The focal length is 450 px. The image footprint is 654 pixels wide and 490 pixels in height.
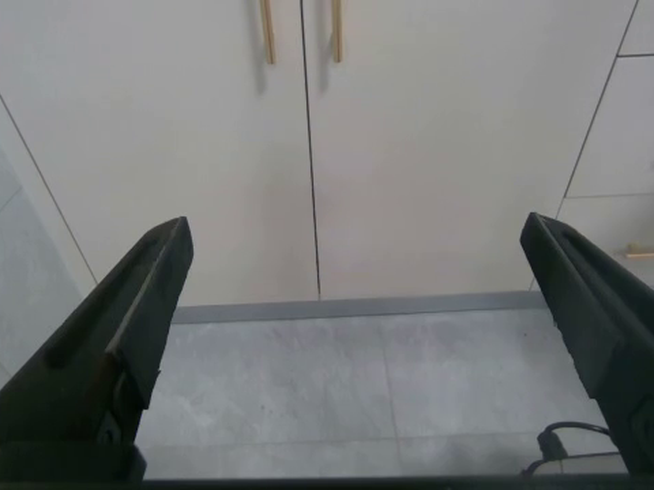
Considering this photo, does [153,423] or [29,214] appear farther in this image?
[153,423]

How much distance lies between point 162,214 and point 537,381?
76.3 centimetres

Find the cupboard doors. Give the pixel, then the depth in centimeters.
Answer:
(300,136), 65.5 centimeters

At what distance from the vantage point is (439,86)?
61.2cm

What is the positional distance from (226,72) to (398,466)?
0.679 metres

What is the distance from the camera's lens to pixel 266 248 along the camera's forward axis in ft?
2.612

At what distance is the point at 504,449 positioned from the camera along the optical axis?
76.6 centimetres

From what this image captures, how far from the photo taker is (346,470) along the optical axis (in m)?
0.753

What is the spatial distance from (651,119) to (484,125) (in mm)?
258

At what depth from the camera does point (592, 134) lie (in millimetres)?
668

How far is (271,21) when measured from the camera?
1.808 feet

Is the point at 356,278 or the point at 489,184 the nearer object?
the point at 489,184

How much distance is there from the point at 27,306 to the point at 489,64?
0.768 m

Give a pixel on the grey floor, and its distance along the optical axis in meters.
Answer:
(342, 381), 0.878 meters

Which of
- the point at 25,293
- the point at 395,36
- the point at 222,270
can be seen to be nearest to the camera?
the point at 395,36

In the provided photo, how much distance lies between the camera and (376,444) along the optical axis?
30.81 inches

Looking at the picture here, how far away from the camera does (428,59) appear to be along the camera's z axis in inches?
23.09

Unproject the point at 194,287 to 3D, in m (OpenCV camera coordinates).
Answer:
(-0.253, 0.082, 0.850)

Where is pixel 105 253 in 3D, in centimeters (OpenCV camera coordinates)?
(-38.9, 1.6, 77.9)
